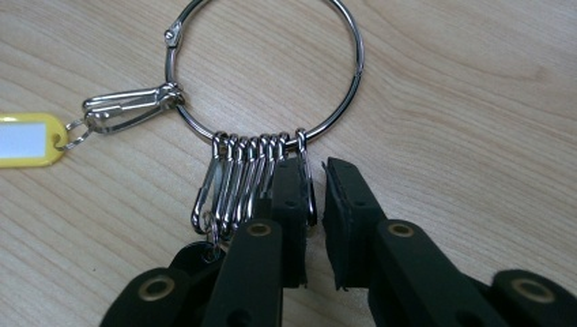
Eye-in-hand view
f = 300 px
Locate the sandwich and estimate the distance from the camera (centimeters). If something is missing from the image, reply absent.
absent
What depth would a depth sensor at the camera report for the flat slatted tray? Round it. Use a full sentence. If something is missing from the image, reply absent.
absent
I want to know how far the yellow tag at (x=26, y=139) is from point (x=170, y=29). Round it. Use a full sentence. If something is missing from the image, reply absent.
The estimated distance from point (x=170, y=29) to the yellow tag at (x=26, y=139) is 7 centimetres.
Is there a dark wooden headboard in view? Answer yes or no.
No.
